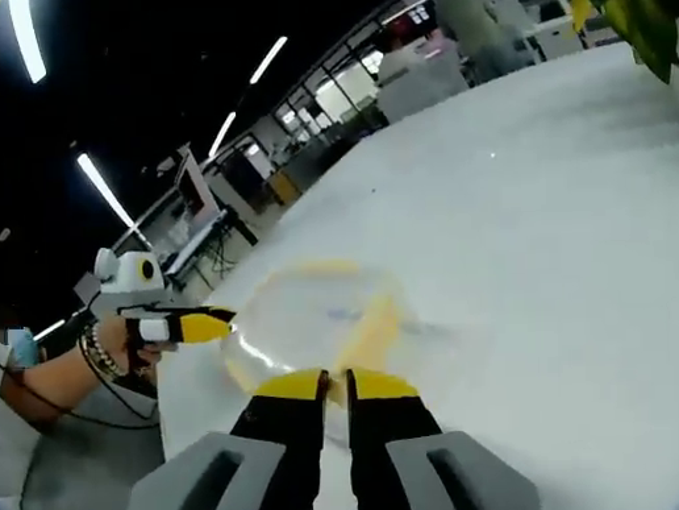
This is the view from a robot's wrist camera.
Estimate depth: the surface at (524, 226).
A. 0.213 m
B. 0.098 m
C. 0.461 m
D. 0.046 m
A

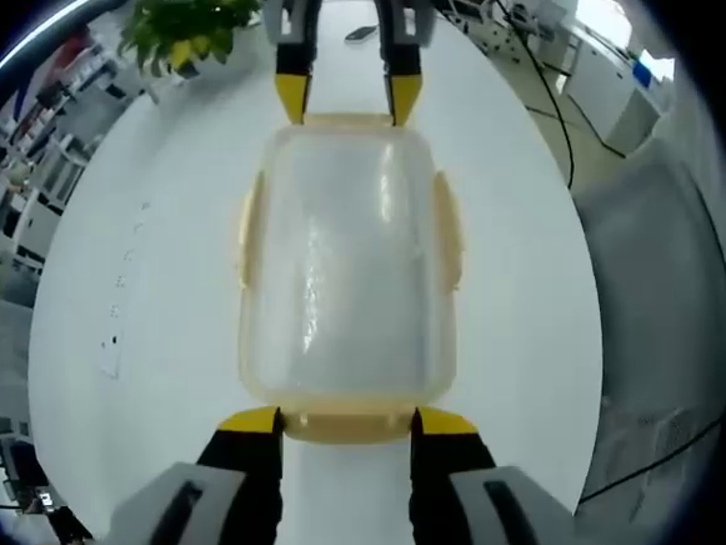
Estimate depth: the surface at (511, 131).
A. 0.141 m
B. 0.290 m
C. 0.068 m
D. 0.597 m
B

